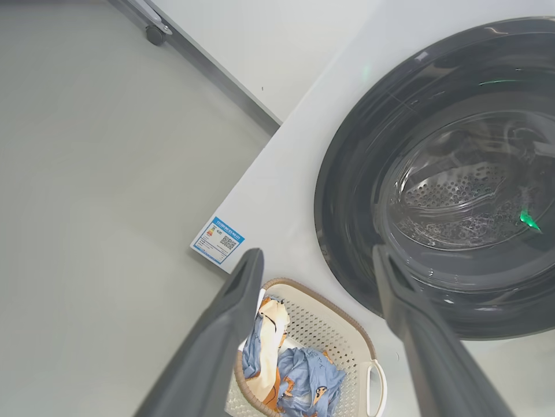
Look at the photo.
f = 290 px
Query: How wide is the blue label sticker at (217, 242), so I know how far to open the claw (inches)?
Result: roughly 2.5 in
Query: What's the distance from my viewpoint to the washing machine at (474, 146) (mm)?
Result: roughly 396 mm
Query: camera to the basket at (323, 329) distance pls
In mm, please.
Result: roughly 593 mm
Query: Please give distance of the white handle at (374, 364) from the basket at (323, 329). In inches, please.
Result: roughly 4.7 in
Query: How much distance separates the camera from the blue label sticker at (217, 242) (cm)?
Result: roughly 53.3 cm
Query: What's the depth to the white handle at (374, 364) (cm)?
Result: roughly 55.2 cm
